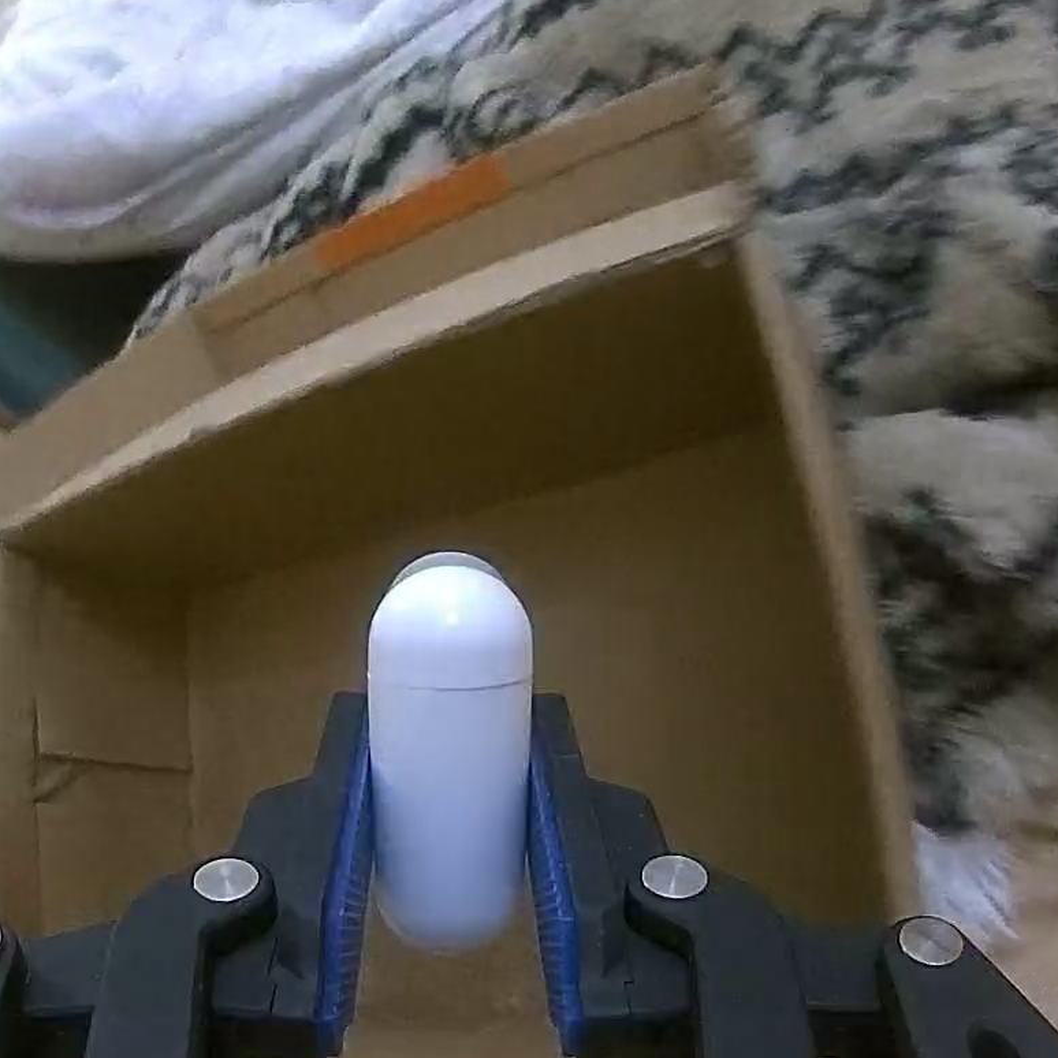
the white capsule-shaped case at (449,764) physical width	2.0 cm
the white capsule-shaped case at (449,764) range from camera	9.9 cm
